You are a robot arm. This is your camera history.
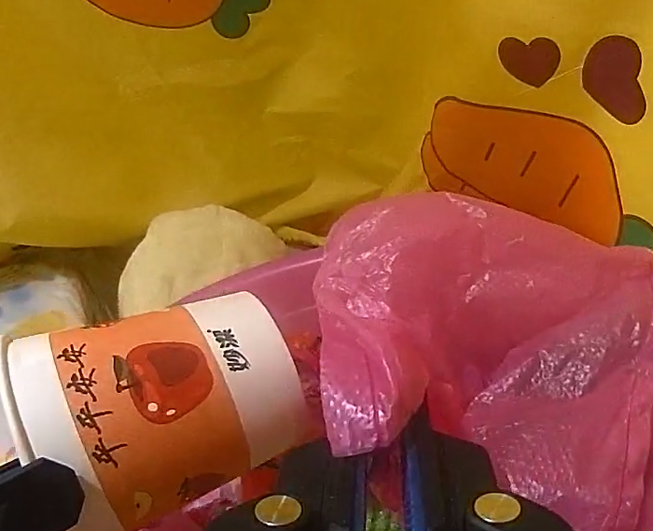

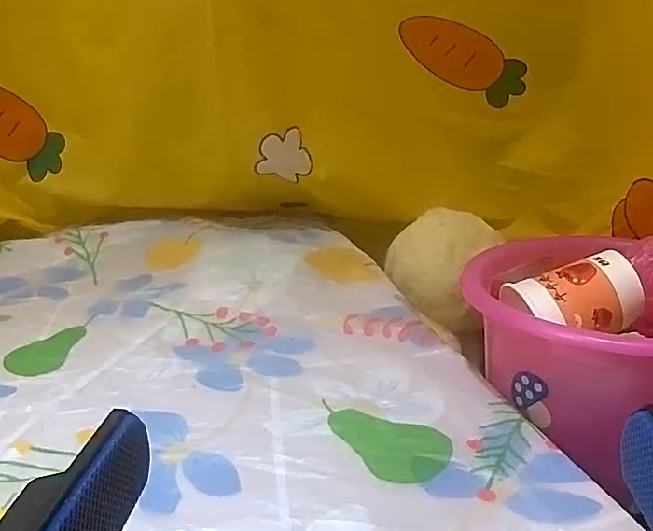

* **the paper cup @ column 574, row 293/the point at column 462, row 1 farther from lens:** the point at column 462, row 1
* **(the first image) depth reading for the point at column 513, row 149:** 35.7 cm
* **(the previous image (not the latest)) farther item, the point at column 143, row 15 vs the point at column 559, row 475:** the point at column 143, row 15
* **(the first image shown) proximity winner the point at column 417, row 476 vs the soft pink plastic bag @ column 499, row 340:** the point at column 417, row 476
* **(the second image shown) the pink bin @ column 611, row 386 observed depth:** 30.1 cm
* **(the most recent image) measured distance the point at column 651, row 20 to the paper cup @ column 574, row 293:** 41.4 cm
